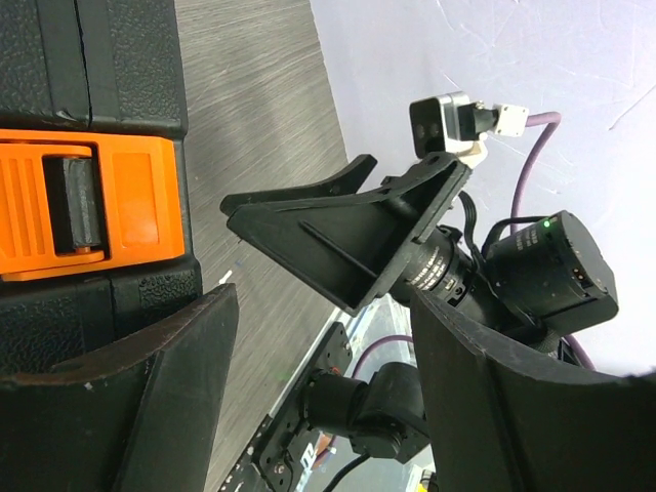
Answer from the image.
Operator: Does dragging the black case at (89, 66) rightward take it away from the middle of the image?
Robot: no
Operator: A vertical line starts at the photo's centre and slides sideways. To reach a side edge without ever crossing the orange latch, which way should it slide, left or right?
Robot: right
